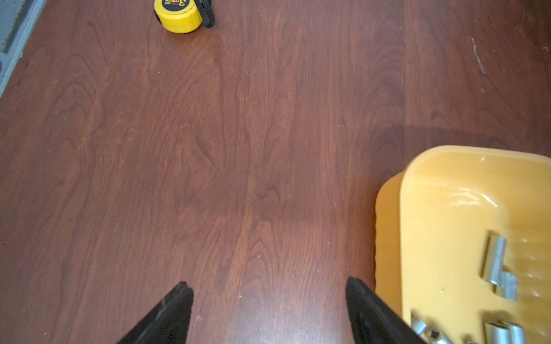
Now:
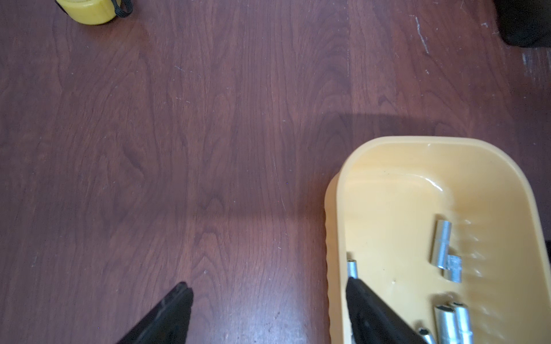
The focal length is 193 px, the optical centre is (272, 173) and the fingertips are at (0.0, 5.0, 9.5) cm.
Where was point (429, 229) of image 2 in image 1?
[480, 244]
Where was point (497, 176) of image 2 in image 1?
out of view
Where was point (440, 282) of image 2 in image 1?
[492, 299]
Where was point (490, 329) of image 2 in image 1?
out of view
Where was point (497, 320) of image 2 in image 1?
out of view
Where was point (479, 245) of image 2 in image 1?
[536, 264]
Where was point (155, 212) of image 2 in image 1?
[219, 197]
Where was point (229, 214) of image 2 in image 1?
[284, 206]
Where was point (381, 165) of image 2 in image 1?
[438, 175]
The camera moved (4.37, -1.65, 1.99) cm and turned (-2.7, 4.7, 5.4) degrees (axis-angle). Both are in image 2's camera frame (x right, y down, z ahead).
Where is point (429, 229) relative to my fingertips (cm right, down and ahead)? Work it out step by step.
Same point in image 1: (480, 244)
Lens distortion: small
With the camera's turn undone = (480, 244) rotated by (2.7, -4.7, -5.4) degrees = (451, 211)
Disparity in x = 451 − 429 = 22 px
Pixels from centre = 451 − 272 = 179 px
Depth = (focal length × move right − pixels from centre × move ahead) ÷ disparity = (193 × 4.37 − 179 × 1.99) ÷ 22 = (843.41 − 356.21) ÷ 22 = 487.2 ÷ 22 = 22.1 cm
Right of the camera ≈ 18.0 cm
Down from the camera ≈ 6.0 cm
From the fingertips = (right, down, depth) − fingertips = (18.0, 6.0, 22.1) − (0.0, 5.0, 9.5) = (18.0, 1.0, 12.6) cm
Is that point where the fingertips would close? no
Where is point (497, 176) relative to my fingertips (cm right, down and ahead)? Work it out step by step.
Same point in image 1: out of view, so can't triangulate
Depth ≈ 17.3 cm
Right of the camera = (x − centre x) × depth ÷ focal length = (497 − 272) × 17.3 ÷ 193 = 20.2 cm
Down from the camera = (y − centre y) × depth ÷ focal length = (176 − 173) × 17.3 ÷ 193 = 0.3 cm
From the fingertips = (right, down, depth) − fingertips = (20.2, 0.3, 17.3) − (0.0, 5.0, 9.5) = (20.2, -4.7, 7.8) cm
Is that point where the fingertips would close? no
